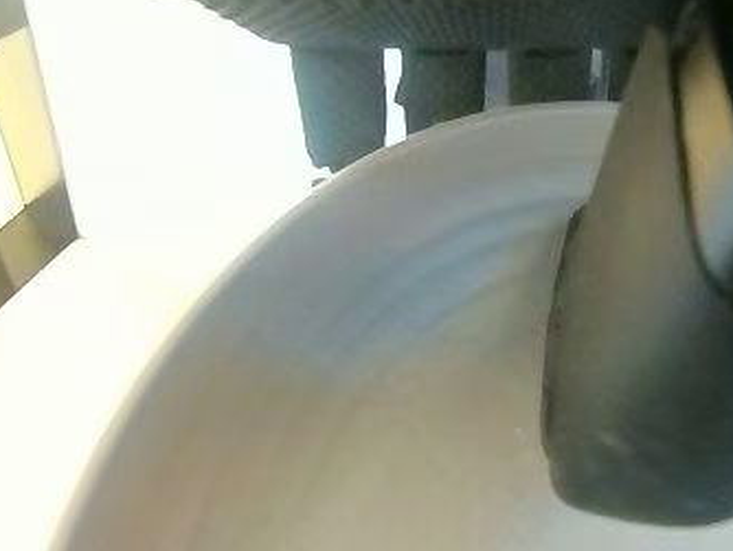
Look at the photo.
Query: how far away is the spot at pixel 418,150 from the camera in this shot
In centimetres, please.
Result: 9
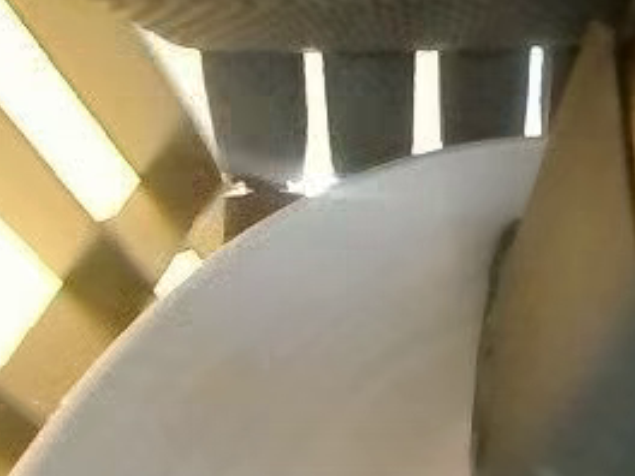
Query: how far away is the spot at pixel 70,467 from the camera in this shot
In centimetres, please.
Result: 9
